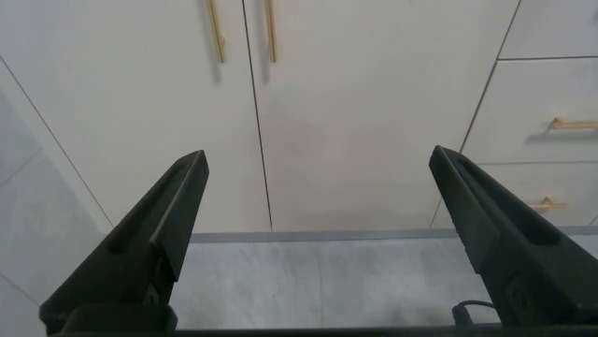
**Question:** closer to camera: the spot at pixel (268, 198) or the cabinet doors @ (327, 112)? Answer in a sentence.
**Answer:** Between the spot at pixel (268, 198) and the cabinet doors @ (327, 112), the one closer to the camera is the cabinet doors @ (327, 112).

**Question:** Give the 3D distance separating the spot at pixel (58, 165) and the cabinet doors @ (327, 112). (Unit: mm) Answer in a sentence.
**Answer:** The Euclidean distance from the spot at pixel (58, 165) to the cabinet doors @ (327, 112) measures 547 mm.

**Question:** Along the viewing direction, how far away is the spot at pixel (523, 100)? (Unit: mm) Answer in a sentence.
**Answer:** In camera coordinates, the spot at pixel (523, 100) has a depth of 543 mm.

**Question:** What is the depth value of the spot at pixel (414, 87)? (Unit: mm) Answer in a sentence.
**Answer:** The picture puts the spot at pixel (414, 87) at a depth of 520 mm.

